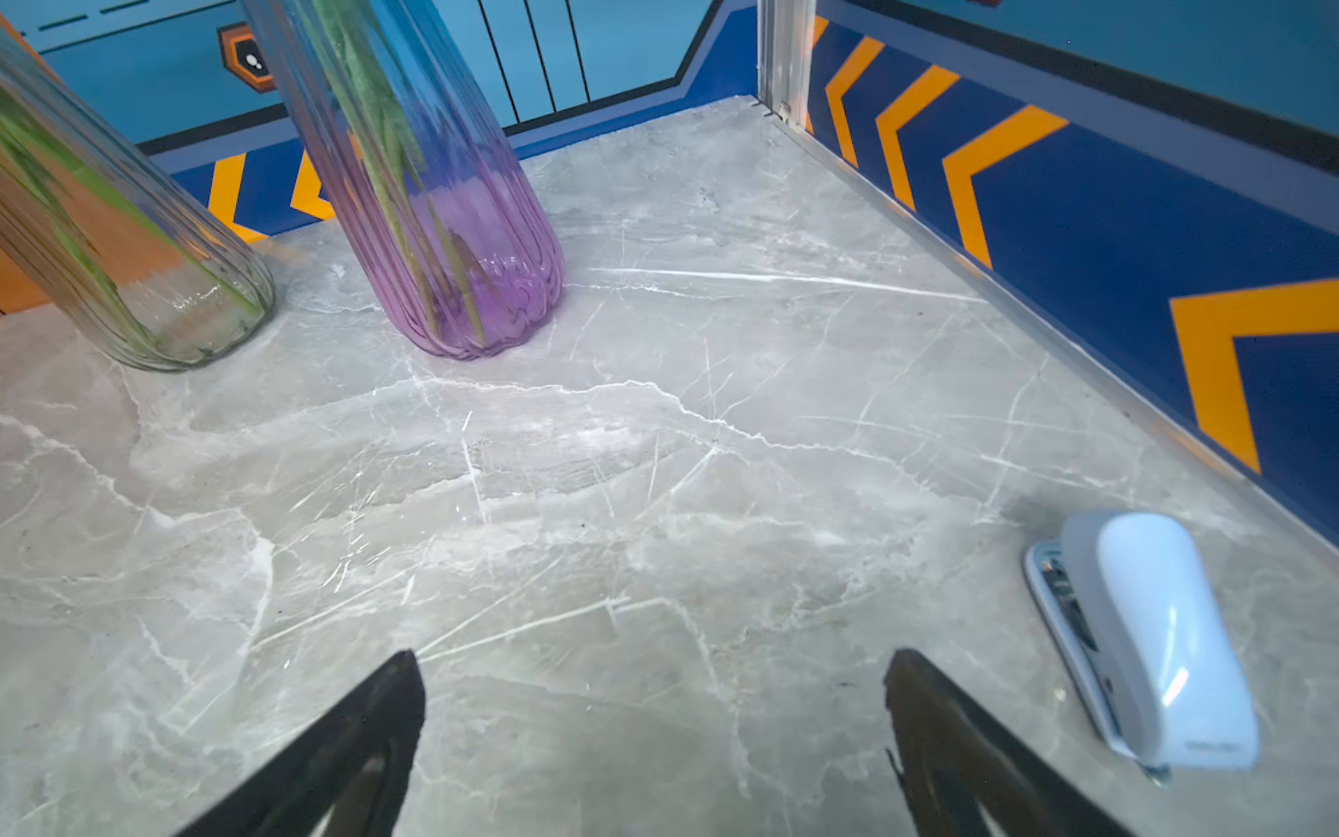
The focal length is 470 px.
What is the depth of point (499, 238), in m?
0.257
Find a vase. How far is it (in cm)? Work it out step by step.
Pixel: (439, 213)
Edge pixels: (328, 198), (493, 115)
Size in the image = √((493 - 328)² + (198 - 115)²) = 185 px
Physical size ≈ 8.9 cm
Depth = focal length · physical size / size in the image = 470 · 8.9 / 185 = 22.6 cm
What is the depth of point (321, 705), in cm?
17.5
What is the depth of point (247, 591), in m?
0.211
